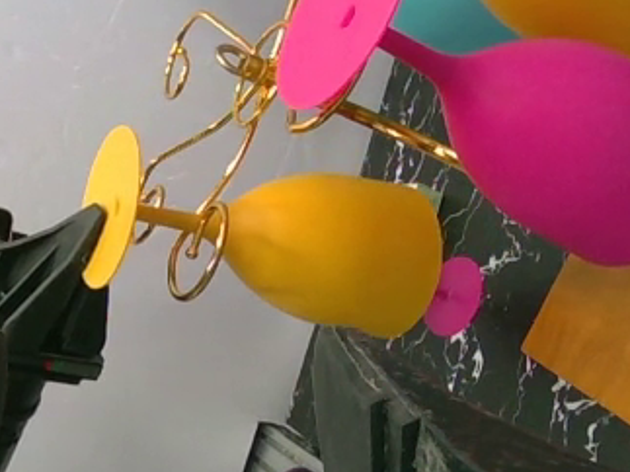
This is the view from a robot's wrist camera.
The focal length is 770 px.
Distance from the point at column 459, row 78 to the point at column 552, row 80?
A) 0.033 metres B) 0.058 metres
A
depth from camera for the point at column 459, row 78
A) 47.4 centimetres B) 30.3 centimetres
B
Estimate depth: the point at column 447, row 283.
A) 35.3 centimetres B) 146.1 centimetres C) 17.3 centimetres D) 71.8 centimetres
D
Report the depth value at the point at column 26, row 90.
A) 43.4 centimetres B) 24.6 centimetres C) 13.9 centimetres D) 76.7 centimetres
D
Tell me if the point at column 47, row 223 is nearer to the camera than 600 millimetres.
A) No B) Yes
A
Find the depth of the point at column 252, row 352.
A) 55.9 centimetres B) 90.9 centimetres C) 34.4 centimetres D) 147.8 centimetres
B
